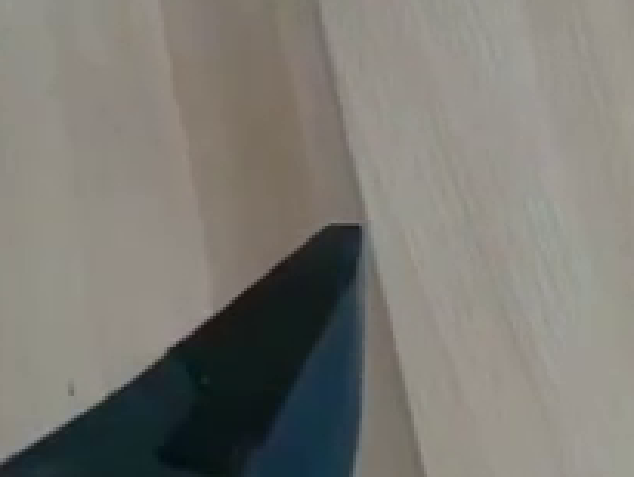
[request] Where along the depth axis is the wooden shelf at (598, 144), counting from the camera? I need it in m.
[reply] 0.291 metres.
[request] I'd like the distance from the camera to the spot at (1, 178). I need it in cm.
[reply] 40.8 centimetres.
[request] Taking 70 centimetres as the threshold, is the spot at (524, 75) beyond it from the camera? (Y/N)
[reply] N.
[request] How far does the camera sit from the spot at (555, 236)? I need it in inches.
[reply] 11.2 inches.
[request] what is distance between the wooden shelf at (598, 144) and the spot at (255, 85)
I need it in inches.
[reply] 7.1 inches.
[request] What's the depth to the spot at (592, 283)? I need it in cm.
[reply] 28.4 centimetres.
